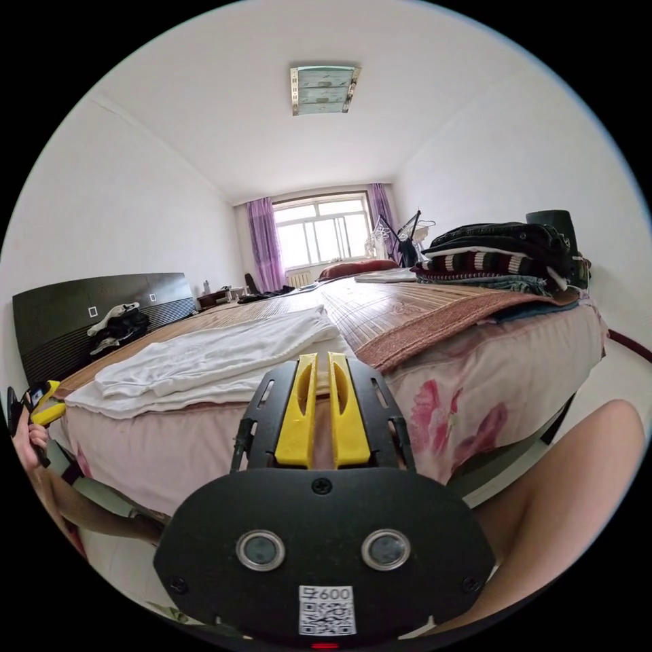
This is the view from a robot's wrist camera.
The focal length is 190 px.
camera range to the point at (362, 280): 1.01 metres
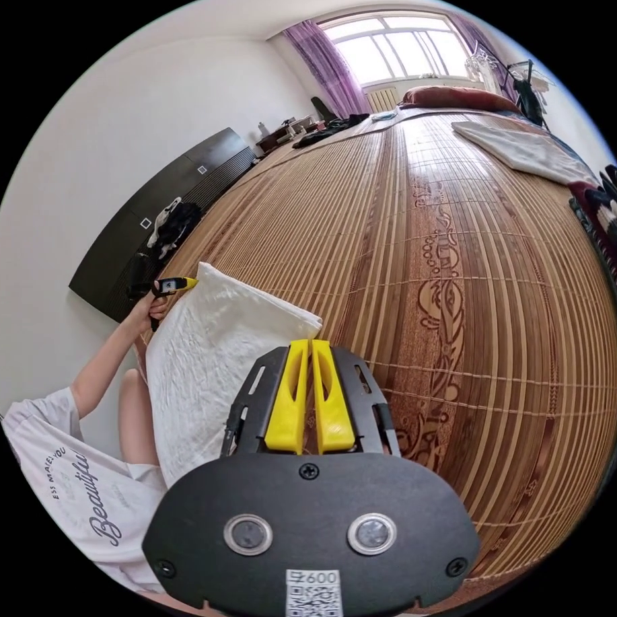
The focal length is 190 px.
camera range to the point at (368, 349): 0.19 metres
